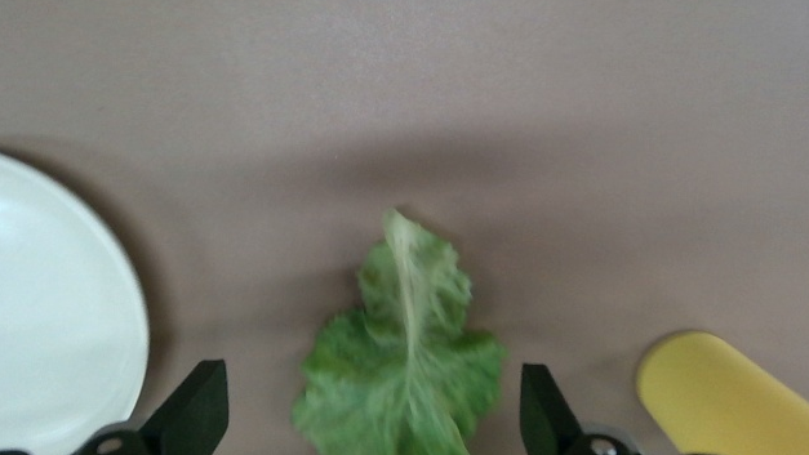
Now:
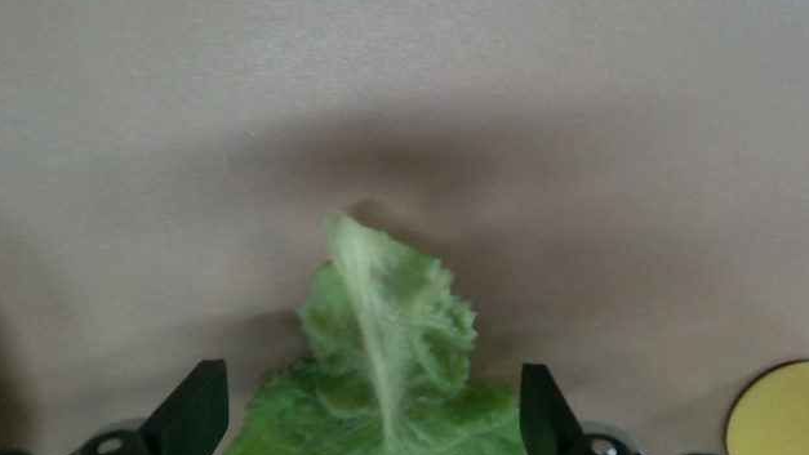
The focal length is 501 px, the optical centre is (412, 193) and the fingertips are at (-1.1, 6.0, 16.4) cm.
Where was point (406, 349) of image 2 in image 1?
[426, 301]
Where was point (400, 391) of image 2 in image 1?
[420, 328]
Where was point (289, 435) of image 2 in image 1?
[343, 355]
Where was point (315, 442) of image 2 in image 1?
[360, 360]
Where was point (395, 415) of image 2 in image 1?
[416, 345]
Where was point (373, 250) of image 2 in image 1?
[411, 235]
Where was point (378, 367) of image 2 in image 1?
[408, 312]
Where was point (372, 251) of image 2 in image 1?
[411, 235]
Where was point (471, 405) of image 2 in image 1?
[465, 342]
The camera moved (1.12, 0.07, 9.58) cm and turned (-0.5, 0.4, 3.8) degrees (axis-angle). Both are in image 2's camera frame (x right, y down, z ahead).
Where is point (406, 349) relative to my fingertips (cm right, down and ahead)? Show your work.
Same point in image 1: (426, 301)
Lens distortion: small
With the camera's turn undone = (426, 301) rotated by (0.5, -0.4, -3.8) degrees = (429, 295)
Disparity in y = 295 - 349 = -54 px
Pixels from centre = 295 - 193 = 102 px
Depth = (focal length * move down - pixels from centre * move ahead) / disparity = (501 * 0.07 - 102 * 9.58) / (-54) = (35.07 - 977.16) / (-54) = -942.09 / (-54) = 17.4 cm
Right of the camera = (x - centre x) * depth / focal length = (406 - 412) * 17.4 / 501 = -0.2 cm
Down from the camera = (y - centre y) * depth / focal length = (349 - 193) * 17.4 / 501 = 5.4 cm
Offset = (right, down, depth) - fingertips = (-0.2, 5.4, 17.4) - (-1.1, 6.0, 16.4) = (0.9, -0.6, 1.0) cm
Would closing now pinch that exact spot? maybe
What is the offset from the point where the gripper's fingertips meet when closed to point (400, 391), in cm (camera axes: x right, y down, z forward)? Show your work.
Same point in image 1: (420, 328)
Lens distortion: small
With the camera's turn undone = (420, 328) rotated by (0.5, -0.4, -3.8) degrees = (425, 323)
Disparity in y = 323 - 391 = -68 px
Pixels from centre = 323 - 193 = 130 px
Depth = (focal length * move down - pixels from centre * move ahead) / disparity = (501 * 0.07 - 130 * 9.58) / (-68) = (35.07 - 1245.4) / (-68) = -1210.33 / (-68) = 17.8 cm
Right of the camera = (x - centre x) * depth / focal length = (400 - 412) * 17.8 / 501 = -0.4 cm
Down from the camera = (y - centre y) * depth / focal length = (391 - 193) * 17.8 / 501 = 7.0 cm
Offset = (right, down, depth) - fingertips = (-0.4, 7.0, 17.8) - (-1.1, 6.0, 16.4) = (0.7, 1.0, 1.4) cm
Would closing now pinch that exact spot? maybe
